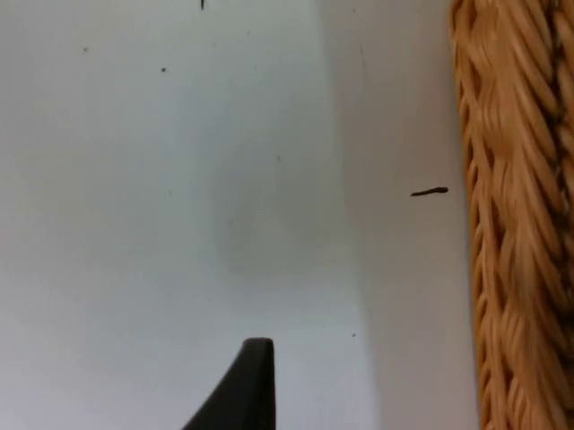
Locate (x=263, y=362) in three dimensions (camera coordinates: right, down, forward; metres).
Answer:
(-0.007, 0.033, 0.133)

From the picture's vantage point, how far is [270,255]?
0.181 metres

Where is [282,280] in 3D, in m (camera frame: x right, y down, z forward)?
(-0.003, 0.019, 0.183)

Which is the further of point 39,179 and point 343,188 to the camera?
point 343,188

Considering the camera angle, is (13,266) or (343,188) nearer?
(13,266)

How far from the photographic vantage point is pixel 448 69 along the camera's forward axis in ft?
0.630

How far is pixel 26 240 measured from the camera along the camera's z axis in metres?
0.161

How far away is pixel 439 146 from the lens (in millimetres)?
194

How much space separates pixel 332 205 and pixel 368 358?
0.185 ft

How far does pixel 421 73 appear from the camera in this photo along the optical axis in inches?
7.46

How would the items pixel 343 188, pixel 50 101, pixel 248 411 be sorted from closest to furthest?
1. pixel 248 411
2. pixel 50 101
3. pixel 343 188

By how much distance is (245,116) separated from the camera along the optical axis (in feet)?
0.573

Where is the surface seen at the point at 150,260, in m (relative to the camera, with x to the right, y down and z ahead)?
(-0.043, 0.011, 0.171)

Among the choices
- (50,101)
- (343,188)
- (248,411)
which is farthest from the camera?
(343,188)

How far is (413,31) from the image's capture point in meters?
0.187

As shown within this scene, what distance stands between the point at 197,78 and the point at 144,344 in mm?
84

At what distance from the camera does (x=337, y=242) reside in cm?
18.8

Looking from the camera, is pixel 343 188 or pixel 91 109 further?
pixel 343 188

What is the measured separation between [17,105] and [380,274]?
0.412 ft

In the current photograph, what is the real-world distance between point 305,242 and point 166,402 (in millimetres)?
68

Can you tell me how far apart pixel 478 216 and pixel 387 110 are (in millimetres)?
47

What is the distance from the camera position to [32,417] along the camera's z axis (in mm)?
166

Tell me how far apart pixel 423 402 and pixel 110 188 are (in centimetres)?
13.3
